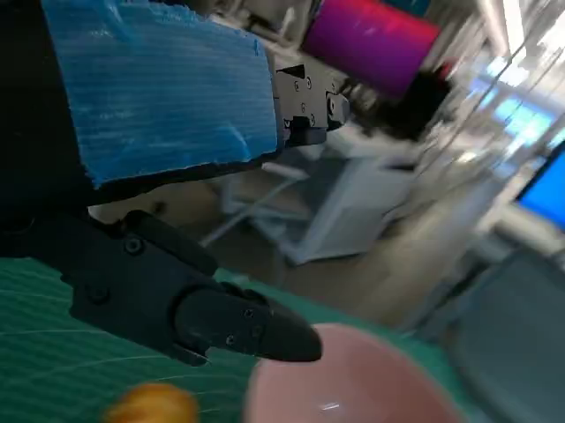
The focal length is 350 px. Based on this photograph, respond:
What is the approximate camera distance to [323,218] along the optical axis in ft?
4.739

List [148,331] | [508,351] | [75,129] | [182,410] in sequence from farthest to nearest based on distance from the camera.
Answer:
[508,351] > [182,410] > [148,331] > [75,129]

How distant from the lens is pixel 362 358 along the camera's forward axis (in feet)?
1.088

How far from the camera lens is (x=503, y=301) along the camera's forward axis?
2.974 feet

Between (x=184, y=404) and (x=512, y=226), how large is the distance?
1.092 meters

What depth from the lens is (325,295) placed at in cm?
146.7

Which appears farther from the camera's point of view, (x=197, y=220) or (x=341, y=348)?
(x=197, y=220)

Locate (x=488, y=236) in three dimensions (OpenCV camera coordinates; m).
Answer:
(0.571, 0.063, 0.947)

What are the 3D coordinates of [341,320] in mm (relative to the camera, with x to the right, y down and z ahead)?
(83, 149, 482)

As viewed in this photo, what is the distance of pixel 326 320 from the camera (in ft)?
1.530

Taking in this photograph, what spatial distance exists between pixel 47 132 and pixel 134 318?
43 millimetres

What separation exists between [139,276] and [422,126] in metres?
1.866

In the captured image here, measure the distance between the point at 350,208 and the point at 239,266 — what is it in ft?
1.760

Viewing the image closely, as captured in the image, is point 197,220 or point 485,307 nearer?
point 485,307

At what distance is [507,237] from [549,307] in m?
0.197

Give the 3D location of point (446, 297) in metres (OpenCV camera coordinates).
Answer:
(0.498, 0.254, 1.041)

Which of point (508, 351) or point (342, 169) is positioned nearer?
point (508, 351)

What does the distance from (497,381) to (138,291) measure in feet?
3.784

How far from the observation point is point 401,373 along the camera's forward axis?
329 mm

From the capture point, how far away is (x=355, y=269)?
5.768 ft

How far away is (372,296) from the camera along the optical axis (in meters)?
1.621

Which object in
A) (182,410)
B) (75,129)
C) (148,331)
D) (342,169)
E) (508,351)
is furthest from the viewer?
(342,169)

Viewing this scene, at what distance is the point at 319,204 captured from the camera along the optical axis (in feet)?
4.727
